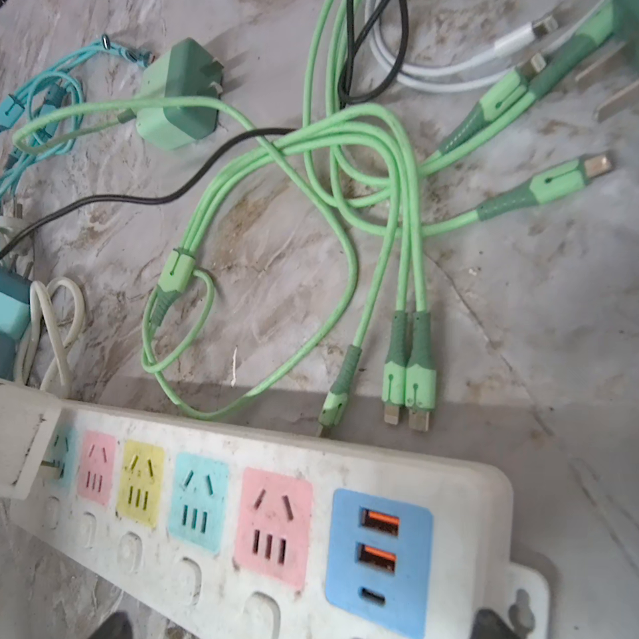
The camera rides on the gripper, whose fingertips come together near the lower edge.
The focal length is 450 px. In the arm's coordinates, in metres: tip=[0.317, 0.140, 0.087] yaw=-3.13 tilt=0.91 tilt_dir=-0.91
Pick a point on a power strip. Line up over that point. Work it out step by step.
Power strip: pixel (318, 553)
Where the gripper would land: (387, 601)
Error right in the image: about -0.024 m
Error up in the image: about 0.009 m
Image right, in the arm's axes = (cos(yaw), sin(yaw)) = (cos(-3.13), sin(-3.13)) = (-1.000, -0.012)
Image up, in the arm's axes = (-sin(yaw), cos(yaw)) = (0.012, -1.000)
Move = error right * image right + error up * image up = -0.024 * (-1.000, -0.012) + 0.009 * (0.012, -1.000) = (0.024, -0.009) m
New position = tip + move = (0.317, 0.140) + (0.024, -0.009) = (0.341, 0.131) m
Distance to move = sqrt(0.024^2 + (-0.009)^2) = 0.026 m
Lined up to begin with (within 0.02 m)? 0.026 >= 0.02, so no
